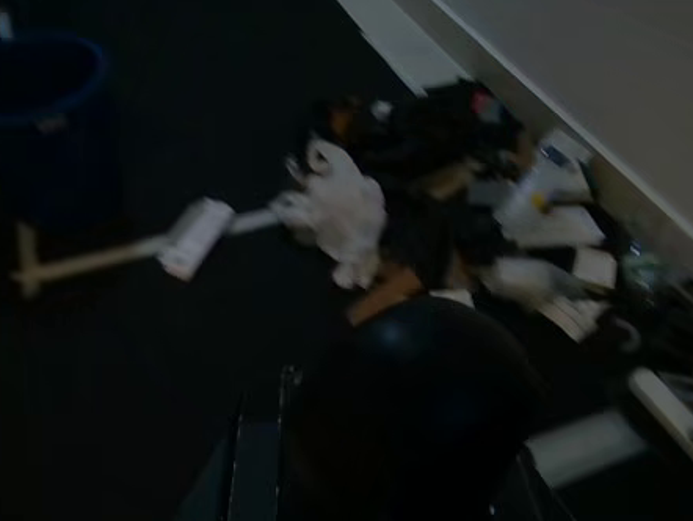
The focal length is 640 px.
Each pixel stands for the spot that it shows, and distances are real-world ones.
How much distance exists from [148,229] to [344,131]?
1.118ft

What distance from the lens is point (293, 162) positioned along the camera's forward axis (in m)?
1.036

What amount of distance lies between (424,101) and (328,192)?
26.5 centimetres

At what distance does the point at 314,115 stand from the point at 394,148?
0.148 meters

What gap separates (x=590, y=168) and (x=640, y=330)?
292 mm

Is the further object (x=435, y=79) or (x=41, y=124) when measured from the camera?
(x=435, y=79)

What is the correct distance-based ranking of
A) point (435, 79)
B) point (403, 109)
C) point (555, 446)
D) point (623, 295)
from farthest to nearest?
1. point (435, 79)
2. point (403, 109)
3. point (623, 295)
4. point (555, 446)

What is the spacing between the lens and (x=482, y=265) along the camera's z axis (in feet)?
2.932

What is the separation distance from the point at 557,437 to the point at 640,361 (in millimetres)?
164

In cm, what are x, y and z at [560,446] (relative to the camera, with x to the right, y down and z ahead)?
(24.5, 21.3, 73.4)

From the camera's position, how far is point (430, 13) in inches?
53.49

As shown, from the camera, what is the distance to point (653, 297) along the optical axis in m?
0.859

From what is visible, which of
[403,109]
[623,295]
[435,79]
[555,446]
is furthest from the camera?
[435,79]

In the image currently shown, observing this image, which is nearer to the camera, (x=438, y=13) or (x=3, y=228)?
(x=3, y=228)

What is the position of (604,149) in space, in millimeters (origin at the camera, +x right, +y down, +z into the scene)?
(393, -168, 1001)

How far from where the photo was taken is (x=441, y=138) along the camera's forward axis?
3.360ft

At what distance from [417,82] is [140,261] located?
650mm

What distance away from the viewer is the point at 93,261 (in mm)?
910

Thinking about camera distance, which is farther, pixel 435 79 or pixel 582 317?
pixel 435 79

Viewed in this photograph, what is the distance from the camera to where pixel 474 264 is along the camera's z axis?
0.899 meters

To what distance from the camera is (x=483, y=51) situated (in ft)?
3.985

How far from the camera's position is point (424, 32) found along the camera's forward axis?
138.8 cm

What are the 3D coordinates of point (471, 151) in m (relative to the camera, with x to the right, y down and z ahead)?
(0.205, -0.180, 1.073)
